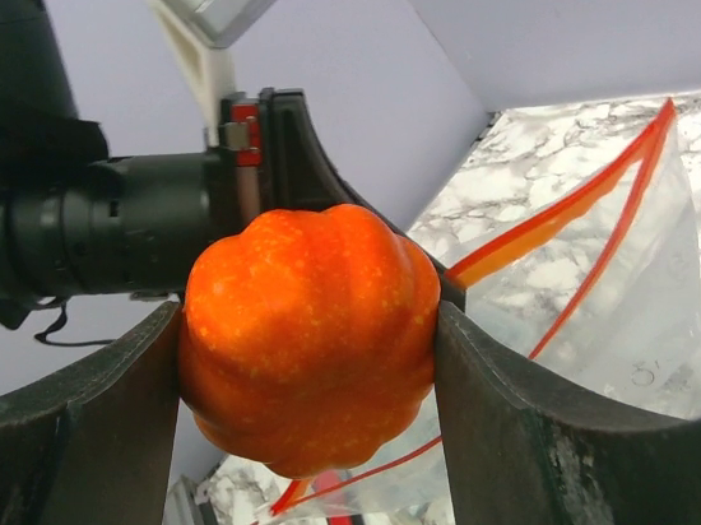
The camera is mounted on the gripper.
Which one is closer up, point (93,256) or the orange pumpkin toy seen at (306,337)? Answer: the orange pumpkin toy seen at (306,337)
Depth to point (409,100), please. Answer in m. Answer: 0.766m
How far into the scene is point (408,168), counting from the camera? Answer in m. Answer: 0.789m
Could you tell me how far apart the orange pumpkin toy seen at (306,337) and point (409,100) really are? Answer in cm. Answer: 71.3cm
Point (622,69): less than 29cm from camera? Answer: no
